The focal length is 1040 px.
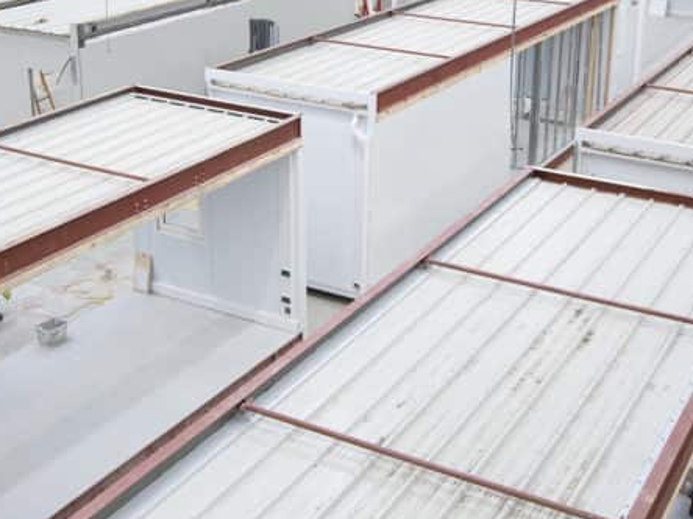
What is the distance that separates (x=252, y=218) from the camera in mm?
11744

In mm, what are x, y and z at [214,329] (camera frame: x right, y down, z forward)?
(-1531, 805, 12145)

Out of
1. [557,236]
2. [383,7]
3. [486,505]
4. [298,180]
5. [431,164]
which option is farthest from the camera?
[383,7]

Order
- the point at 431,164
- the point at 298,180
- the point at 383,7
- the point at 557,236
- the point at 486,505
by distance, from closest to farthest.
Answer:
the point at 486,505 < the point at 557,236 < the point at 298,180 < the point at 431,164 < the point at 383,7

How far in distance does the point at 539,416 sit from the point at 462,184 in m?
8.23

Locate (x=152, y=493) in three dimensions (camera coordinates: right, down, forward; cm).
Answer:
(-106, 127, 577)

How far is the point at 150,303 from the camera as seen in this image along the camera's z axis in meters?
12.8

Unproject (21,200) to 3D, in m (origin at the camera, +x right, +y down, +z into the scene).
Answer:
(-2.93, -0.54, 9.33)

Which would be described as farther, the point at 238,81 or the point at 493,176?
the point at 493,176

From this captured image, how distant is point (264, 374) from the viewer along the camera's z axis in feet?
21.6

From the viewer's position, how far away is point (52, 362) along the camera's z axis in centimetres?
1146

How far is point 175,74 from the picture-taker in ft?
52.2

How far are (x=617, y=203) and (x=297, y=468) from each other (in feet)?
16.1

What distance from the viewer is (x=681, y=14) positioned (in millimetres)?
28087

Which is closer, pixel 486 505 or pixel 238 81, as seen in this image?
pixel 486 505

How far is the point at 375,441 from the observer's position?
20.4 ft

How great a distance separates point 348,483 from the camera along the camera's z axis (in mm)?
5876

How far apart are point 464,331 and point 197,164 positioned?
3512mm

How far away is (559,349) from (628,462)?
1270 mm

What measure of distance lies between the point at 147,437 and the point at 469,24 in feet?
28.8

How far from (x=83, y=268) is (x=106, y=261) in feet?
1.16

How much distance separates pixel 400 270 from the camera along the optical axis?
26.4ft

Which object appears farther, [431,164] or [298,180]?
[431,164]
